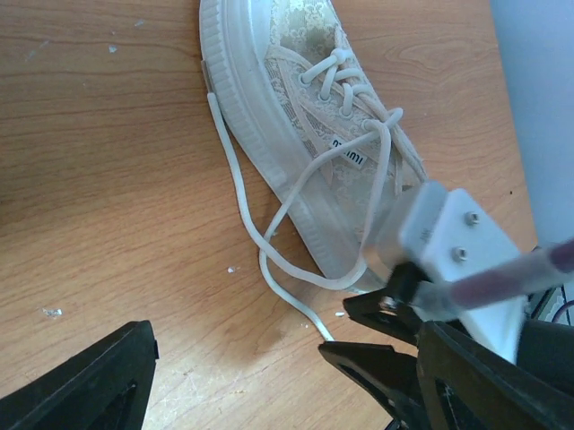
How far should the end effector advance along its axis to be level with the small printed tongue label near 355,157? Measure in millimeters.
~133 mm
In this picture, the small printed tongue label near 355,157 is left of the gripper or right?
right
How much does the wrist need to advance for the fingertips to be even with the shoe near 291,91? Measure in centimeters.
~14.1 cm
